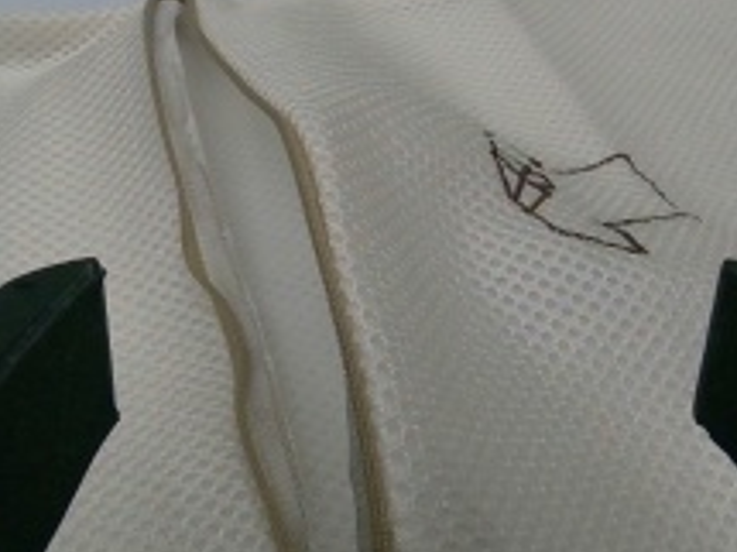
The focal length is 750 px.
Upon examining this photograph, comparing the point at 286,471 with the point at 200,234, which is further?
the point at 200,234

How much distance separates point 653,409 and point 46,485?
127 mm

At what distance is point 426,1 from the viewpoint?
28.8 cm

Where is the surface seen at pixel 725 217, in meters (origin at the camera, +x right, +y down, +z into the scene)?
(0.103, -0.017, 0.219)

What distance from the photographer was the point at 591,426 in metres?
0.156

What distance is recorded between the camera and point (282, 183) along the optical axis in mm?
199

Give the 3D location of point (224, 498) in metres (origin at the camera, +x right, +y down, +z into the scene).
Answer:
(-0.028, 0.043, 0.142)

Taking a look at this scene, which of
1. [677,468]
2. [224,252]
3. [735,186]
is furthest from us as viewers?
[735,186]

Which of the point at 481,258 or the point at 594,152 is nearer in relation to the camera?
the point at 481,258

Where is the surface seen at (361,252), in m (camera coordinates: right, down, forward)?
(-0.002, -0.005, 0.143)

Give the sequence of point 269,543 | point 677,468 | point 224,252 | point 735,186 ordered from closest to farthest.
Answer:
point 269,543 → point 677,468 → point 224,252 → point 735,186

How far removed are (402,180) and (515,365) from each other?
0.049 m

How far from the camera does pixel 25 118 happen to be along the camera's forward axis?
21.9cm

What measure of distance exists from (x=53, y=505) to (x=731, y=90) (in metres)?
0.260

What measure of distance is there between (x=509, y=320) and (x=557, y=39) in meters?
0.152

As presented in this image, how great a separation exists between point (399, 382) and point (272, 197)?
83mm

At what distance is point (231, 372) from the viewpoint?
0.165 m

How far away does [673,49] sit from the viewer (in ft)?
0.915

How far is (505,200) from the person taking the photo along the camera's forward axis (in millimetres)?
184

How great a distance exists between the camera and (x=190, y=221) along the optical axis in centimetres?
18.9

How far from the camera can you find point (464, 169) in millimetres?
184

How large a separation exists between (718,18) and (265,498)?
26.0 centimetres

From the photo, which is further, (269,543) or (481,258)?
(481,258)
